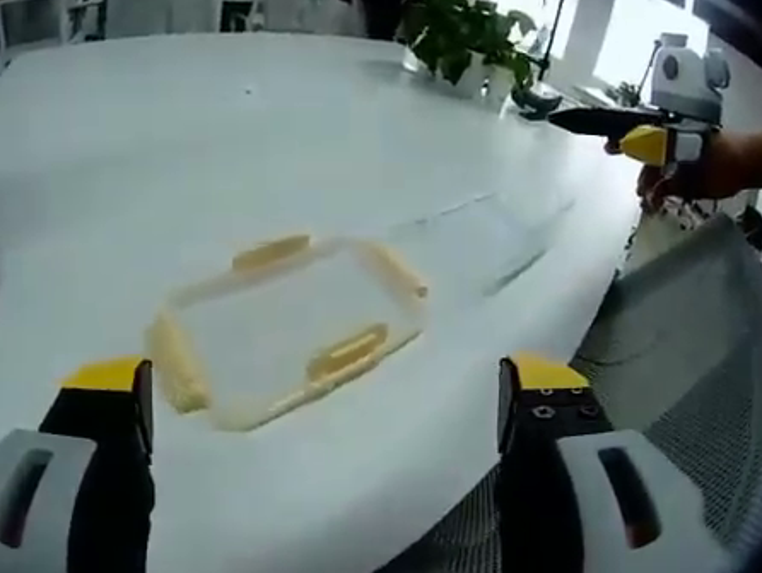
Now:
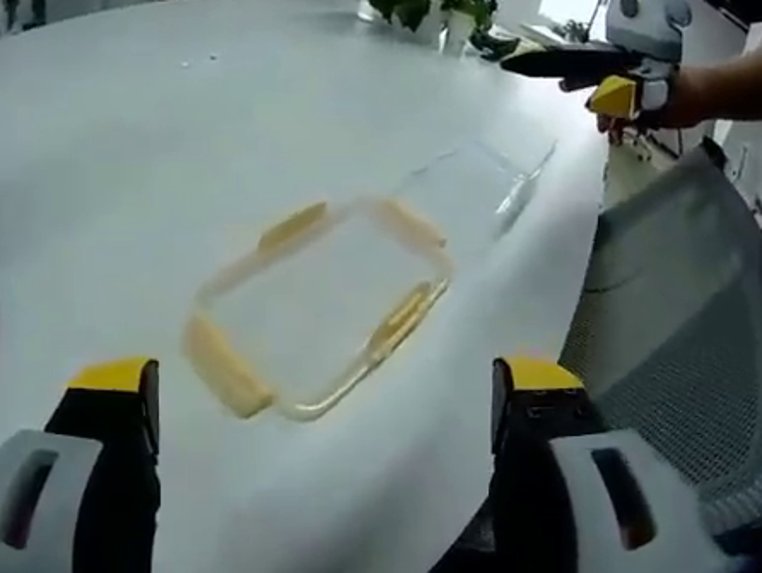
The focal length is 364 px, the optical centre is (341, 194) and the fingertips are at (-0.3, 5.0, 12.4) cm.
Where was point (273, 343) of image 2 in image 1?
[226, 355]
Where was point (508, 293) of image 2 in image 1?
[481, 351]
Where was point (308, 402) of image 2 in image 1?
[240, 414]
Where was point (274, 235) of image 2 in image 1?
[248, 257]
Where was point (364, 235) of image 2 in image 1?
[345, 273]
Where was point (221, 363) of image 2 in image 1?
[173, 362]
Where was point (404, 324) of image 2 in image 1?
[352, 361]
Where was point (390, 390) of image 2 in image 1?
[324, 422]
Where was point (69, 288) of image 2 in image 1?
[69, 273]
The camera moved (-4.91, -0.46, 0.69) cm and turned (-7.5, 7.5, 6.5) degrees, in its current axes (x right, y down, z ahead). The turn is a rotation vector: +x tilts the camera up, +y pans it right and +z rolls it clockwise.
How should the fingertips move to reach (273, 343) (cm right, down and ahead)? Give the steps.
In image 1: (226, 355)
Lens distortion: too large to triangulate
Depth ≈ 20.1 cm
Right of the camera ≈ -4.0 cm
Down from the camera ≈ 8.8 cm
Offset = (right, down, depth) - fingertips = (-4.0, 8.8, 20.1) - (-0.3, 5.0, 12.4) = (-3.7, 3.8, 7.7) cm
Is that point where the fingertips would close? no
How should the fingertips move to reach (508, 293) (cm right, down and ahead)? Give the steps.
In image 1: (481, 351)
Lens distortion: large, but it has little effect on this depth
Without the rotation = (481, 351) rotated by (7.5, -7.5, -6.5) degrees = (437, 279)
Parallax in x = 437 - 508 = -71 px
Pixels from centre = 437 - 341 = 96 px
Depth = (focal length · move right - pixels from centre · move ahead) / parallax = (364 · (-4.91) - 96 · 0.69) / (-71) = (-1787.24 - 66.24) / (-71) = -1853.48 / (-71) = 26.1 cm
Right of the camera ≈ 13.3 cm
Down from the camera ≈ 7.9 cm
Offset = (right, down, depth) - fingertips = (13.3, 7.9, 26.1) - (-0.3, 5.0, 12.4) = (13.6, 2.9, 13.7) cm
Is that point where the fingertips would close? no
